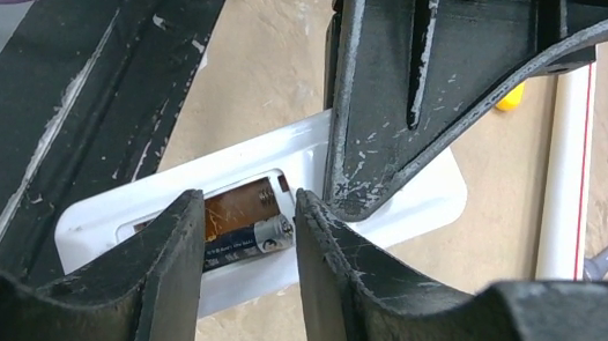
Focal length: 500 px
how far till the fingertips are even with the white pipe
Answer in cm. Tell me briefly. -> 12.2 cm from the fingertips.
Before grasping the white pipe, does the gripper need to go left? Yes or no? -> No.
